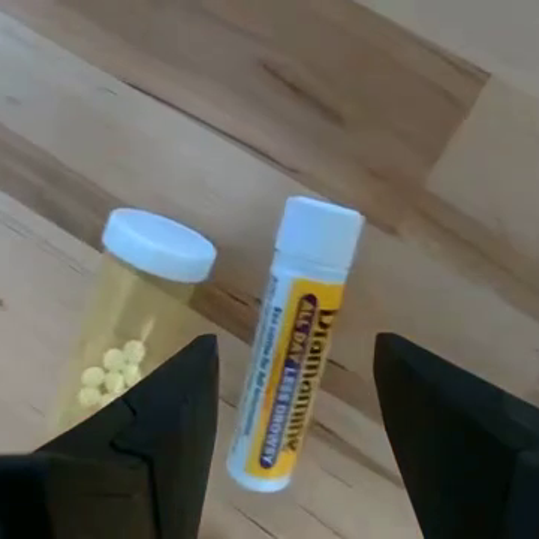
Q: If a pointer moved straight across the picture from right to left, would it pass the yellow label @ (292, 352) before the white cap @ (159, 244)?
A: Yes
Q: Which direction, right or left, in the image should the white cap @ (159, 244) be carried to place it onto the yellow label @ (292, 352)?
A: Right
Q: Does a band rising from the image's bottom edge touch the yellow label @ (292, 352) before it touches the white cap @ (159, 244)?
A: Yes
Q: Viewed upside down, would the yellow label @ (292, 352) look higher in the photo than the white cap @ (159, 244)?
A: Yes
